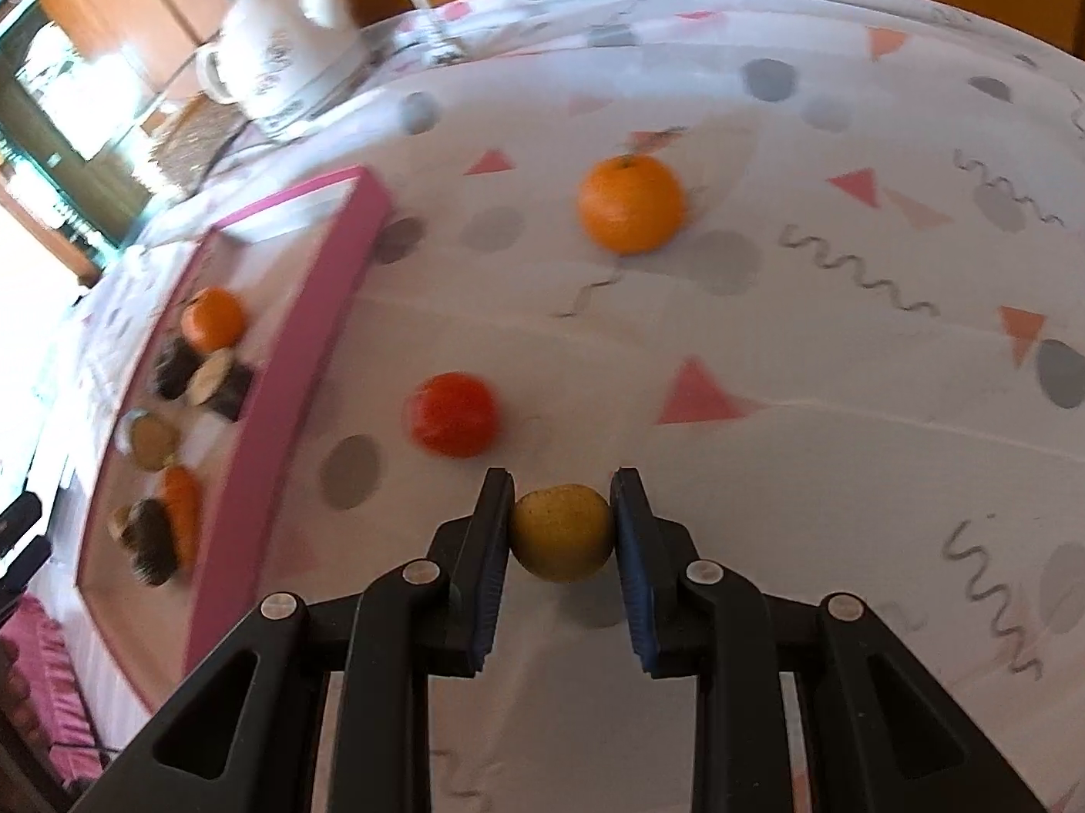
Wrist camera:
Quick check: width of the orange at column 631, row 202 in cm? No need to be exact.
About 4 cm.
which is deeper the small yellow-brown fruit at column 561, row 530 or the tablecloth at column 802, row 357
The tablecloth.
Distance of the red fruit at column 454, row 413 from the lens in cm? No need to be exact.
About 15 cm.
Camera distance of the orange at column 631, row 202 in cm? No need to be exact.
About 16 cm.
